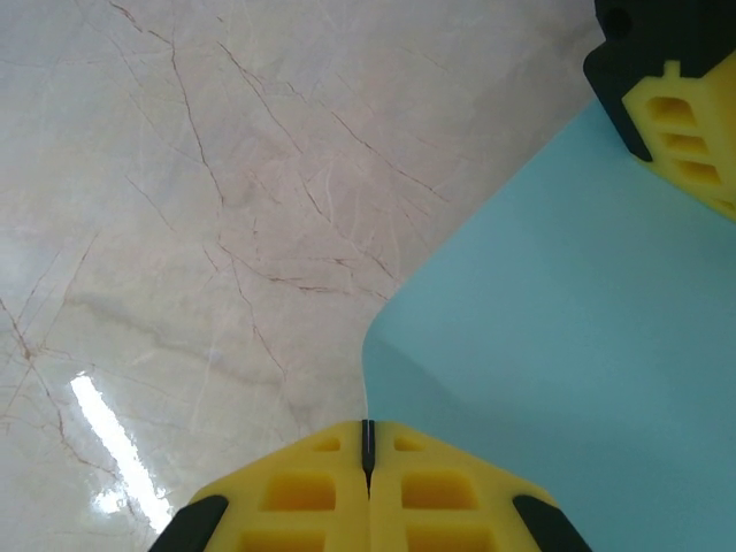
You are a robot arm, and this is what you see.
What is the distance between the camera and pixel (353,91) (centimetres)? Roughly 13.7cm
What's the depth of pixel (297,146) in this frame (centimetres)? Roughly 13.3cm
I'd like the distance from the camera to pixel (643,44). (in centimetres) Roughly 8.8cm
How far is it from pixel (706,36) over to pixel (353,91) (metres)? Roughly 0.087m
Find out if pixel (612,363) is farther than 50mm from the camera Yes
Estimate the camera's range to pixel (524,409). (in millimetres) Roughly 112mm
